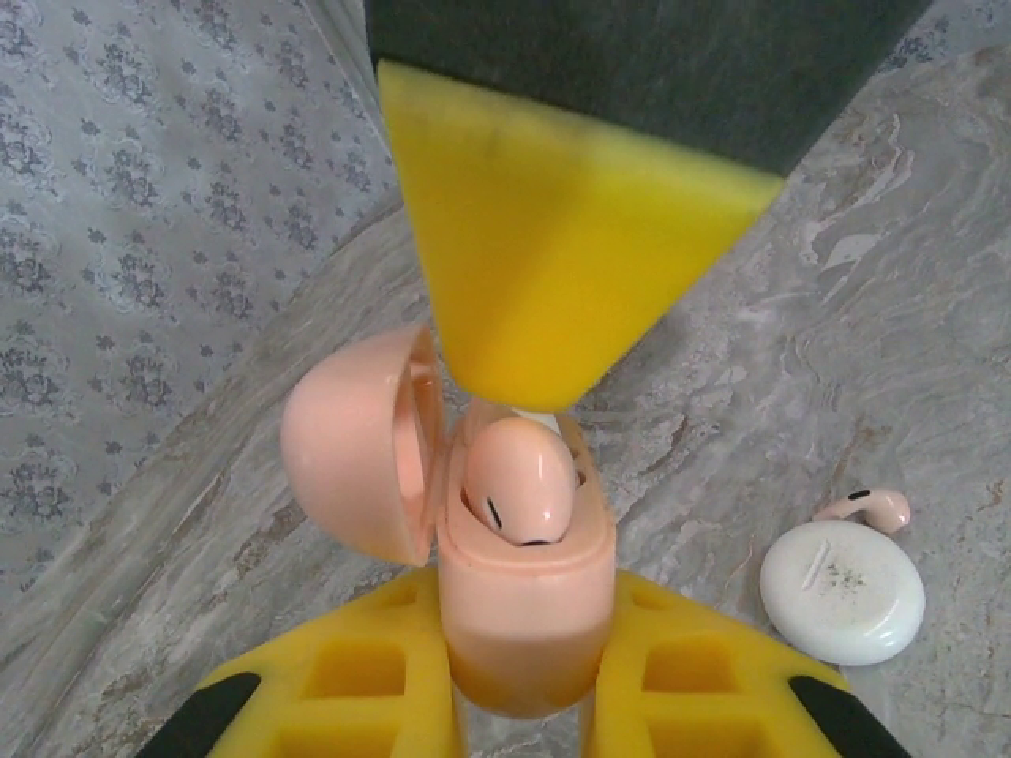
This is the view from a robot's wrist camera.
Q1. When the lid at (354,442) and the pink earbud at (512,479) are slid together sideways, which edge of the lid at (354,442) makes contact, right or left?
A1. right

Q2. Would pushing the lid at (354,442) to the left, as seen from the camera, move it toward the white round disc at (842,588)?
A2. no

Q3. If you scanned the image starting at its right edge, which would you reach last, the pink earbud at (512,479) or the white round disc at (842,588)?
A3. the pink earbud

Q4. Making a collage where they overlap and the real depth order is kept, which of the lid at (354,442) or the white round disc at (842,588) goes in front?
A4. the lid

